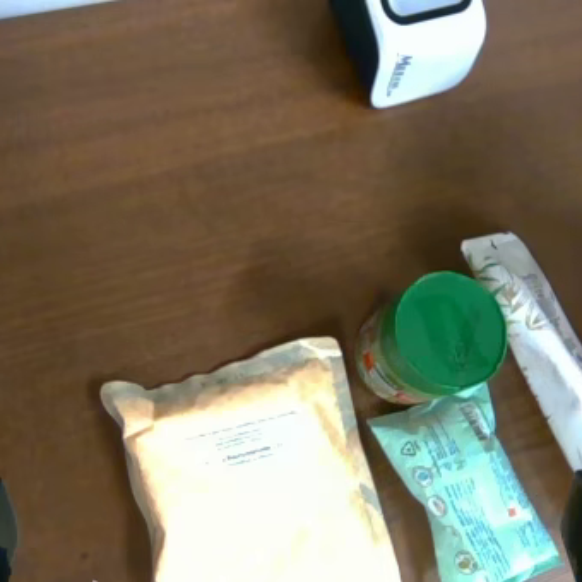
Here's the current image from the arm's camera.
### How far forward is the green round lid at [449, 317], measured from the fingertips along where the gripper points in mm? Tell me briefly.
Around 200 millimeters to go.

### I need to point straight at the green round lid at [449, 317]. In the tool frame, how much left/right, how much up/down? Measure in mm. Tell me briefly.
You'd move 86 millimeters right and 65 millimeters down.

